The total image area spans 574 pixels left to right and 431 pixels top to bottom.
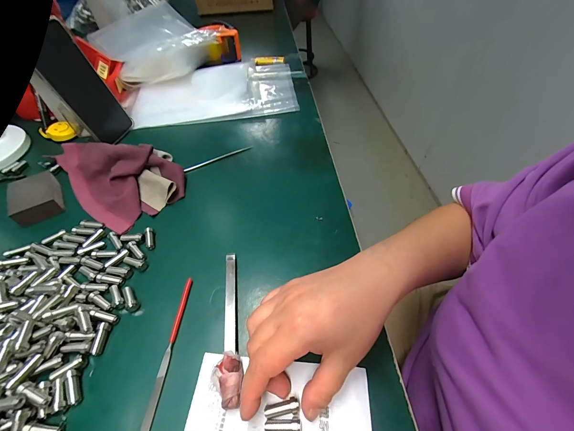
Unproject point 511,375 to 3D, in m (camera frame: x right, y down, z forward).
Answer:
(0.151, 0.107, 0.184)

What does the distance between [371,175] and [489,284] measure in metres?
1.578

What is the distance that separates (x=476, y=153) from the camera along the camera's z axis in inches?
56.37

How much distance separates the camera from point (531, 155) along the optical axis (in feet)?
4.159

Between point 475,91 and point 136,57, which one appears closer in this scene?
point 136,57

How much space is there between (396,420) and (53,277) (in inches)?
13.67

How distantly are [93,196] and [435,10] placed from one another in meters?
0.807

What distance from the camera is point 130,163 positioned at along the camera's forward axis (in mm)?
372

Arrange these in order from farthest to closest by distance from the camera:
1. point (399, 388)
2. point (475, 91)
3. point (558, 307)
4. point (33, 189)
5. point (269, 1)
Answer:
point (475, 91) > point (269, 1) > point (33, 189) > point (399, 388) > point (558, 307)

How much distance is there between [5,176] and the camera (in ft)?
1.318

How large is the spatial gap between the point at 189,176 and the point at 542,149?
5.193ft

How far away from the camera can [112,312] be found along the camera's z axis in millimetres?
269

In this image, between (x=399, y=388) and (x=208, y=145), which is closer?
(x=399, y=388)

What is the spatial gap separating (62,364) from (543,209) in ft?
1.331

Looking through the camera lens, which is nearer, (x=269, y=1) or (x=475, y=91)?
(x=269, y=1)

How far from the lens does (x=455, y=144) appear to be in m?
1.419

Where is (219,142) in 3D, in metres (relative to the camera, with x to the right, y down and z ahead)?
(-0.120, -0.131, 0.491)

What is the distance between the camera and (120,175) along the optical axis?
0.366 meters

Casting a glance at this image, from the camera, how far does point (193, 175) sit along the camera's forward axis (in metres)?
0.392

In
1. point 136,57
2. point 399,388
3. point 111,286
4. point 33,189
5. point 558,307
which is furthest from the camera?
point 136,57

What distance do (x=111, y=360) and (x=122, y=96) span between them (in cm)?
48.7

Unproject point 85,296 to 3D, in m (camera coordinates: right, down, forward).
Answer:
(-0.205, 0.082, 0.278)

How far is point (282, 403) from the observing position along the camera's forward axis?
214mm
